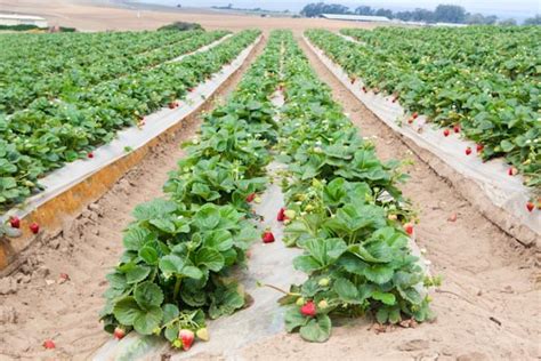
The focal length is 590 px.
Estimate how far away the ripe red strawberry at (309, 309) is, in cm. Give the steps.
Edges: (300, 308), (316, 308)
True span ≈ 8.9 cm
Span in the image = 316 − 300 = 16 px
Distance = focal length × true span ÷ span in the image = 590 × 8.9 ÷ 16 = 328.2 cm
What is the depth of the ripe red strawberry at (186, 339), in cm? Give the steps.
Edges: (186, 329), (186, 350)
True span ≈ 11.8 cm
Span in the image = 350 − 329 = 21 px
Distance = focal length × true span ÷ span in the image = 590 × 11.8 ÷ 21 = 331.5 cm
